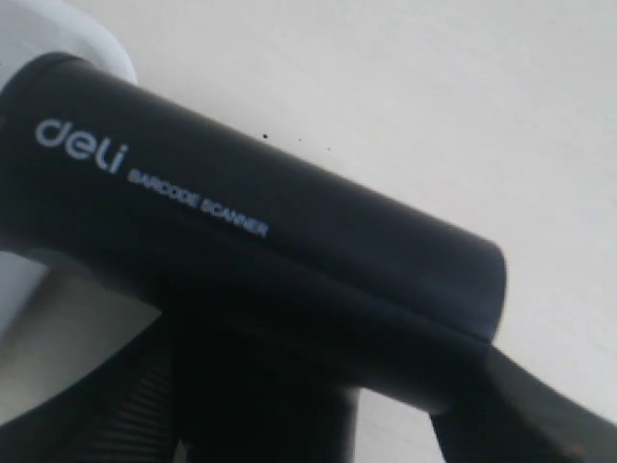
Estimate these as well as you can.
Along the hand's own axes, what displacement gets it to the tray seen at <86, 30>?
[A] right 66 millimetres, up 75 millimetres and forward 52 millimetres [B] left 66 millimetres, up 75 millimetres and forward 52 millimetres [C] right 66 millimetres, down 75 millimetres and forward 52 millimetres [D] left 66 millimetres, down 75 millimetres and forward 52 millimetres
B
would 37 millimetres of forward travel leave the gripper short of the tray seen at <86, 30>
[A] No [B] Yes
B
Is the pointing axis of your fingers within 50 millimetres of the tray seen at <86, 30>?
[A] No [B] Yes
A
